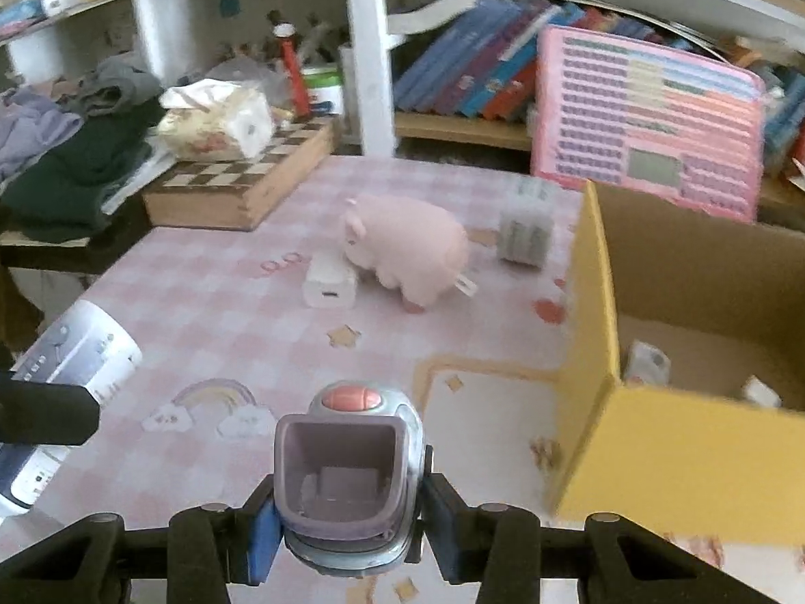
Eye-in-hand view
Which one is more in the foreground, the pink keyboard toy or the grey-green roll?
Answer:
grey-green roll
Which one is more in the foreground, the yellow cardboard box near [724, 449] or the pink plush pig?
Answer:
yellow cardboard box
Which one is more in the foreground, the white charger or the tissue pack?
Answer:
white charger
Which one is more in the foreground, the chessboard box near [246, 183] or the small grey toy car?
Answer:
small grey toy car
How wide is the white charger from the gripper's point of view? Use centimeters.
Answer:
4.5
